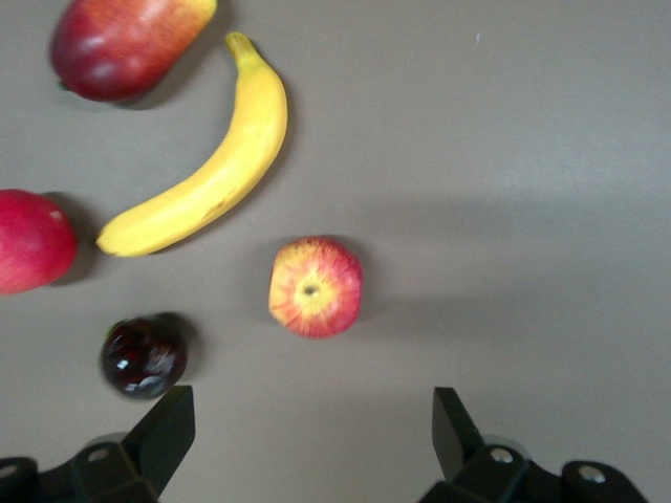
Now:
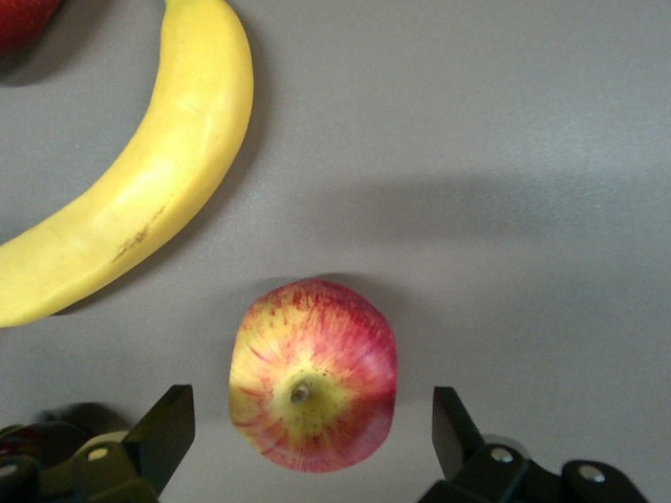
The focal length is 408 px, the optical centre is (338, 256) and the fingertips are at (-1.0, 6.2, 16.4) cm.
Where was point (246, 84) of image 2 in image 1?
[284, 119]
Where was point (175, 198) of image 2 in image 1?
[242, 183]
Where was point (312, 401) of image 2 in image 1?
[315, 295]
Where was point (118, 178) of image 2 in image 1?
[210, 171]
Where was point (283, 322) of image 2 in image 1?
[302, 252]
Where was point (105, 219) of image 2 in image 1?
[201, 193]
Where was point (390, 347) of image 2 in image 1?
[358, 270]
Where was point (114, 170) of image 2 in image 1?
[208, 165]
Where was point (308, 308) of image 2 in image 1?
[316, 245]
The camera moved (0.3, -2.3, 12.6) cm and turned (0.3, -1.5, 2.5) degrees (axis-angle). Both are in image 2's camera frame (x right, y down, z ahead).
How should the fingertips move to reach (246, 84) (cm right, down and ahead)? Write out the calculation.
Match in image 1: (284, 119)
Lens distortion: small
Without the rotation = (284, 119) rotated by (-0.3, 1.5, -2.5) degrees = (289, 124)
Parallax in x = 289 - 246 = 43 px
Pixels from centre = 289 - 338 = -49 px
Depth = (focal length * move right - pixels from centre * move ahead) / parallax = (408 * 0.3 - (-49) * 12.6) / 43 = (122.4 - (-617.4)) / 43 = 739.8 / 43 = 17.2 cm
Right of the camera = (x - centre x) * depth / focal length = (246 - 338) * 17.2 / 408 = -3.9 cm
Down from the camera = (y - centre y) * depth / focal length = (84 - 256) * 17.2 / 408 = -7.3 cm
From the fingertips = (right, down, depth) - fingertips = (-3.9, -7.3, 17.2) - (-1.0, 6.2, 16.4) = (-2.9, -13.5, 0.8) cm
Between the fingers? no
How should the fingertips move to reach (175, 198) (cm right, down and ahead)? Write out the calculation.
Match in image 1: (242, 183)
Lens distortion: small
Without the rotation = (242, 183) rotated by (-0.3, 1.5, -2.5) degrees = (250, 190)
Parallax in x = 250 - 175 = 75 px
Pixels from centre = 250 - 338 = -88 px
Depth = (focal length * move right - pixels from centre * move ahead) / parallax = (408 * 0.3 - (-88) * 12.6) / 75 = (122.4 - (-1108.8)) / 75 = 1231.2 / 75 = 16.4 cm
Right of the camera = (x - centre x) * depth / focal length = (175 - 338) * 16.4 / 408 = -6.6 cm
Down from the camera = (y - centre y) * depth / focal length = (198 - 256) * 16.4 / 408 = -2.3 cm
From the fingertips = (right, down, depth) - fingertips = (-6.6, -2.3, 16.4) - (-1.0, 6.2, 16.4) = (-5.6, -8.5, 0.0) cm
Between the fingers? no
